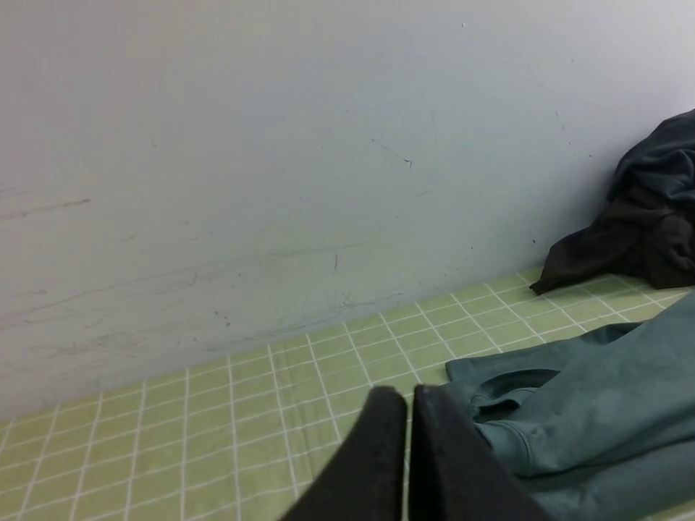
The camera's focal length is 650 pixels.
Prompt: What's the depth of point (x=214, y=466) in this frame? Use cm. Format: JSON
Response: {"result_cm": 64.0}

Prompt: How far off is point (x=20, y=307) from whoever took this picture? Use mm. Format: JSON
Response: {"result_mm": 768}

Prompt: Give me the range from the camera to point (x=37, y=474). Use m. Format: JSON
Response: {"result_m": 0.695}

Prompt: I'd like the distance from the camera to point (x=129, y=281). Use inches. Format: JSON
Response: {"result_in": 30.7}

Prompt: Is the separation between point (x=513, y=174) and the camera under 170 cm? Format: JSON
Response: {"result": true}

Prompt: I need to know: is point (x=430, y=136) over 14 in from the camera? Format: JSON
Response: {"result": true}

